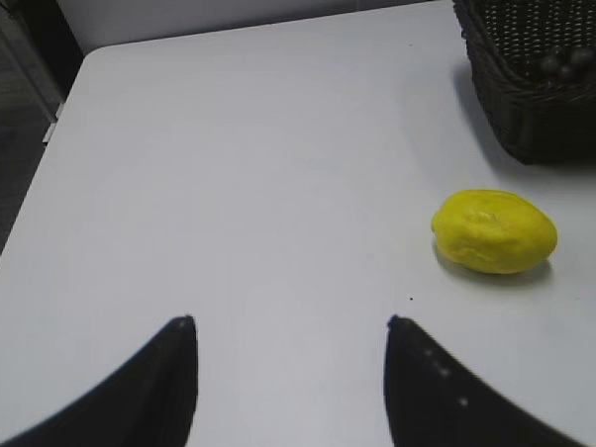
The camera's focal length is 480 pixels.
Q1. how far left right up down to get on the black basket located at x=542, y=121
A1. right: 22.8 cm, up: 0.5 cm

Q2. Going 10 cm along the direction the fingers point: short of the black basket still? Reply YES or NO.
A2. YES

